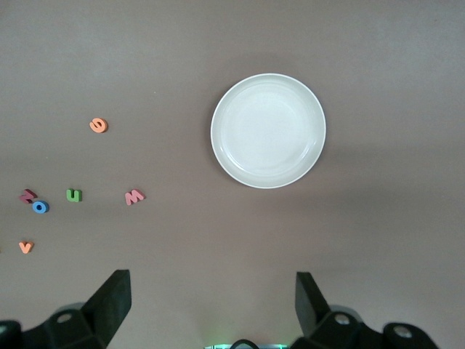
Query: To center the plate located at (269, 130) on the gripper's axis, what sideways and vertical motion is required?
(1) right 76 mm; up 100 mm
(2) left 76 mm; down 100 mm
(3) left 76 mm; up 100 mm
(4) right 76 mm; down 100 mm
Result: 1
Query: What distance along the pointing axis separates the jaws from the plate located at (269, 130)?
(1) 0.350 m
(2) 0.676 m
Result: 1
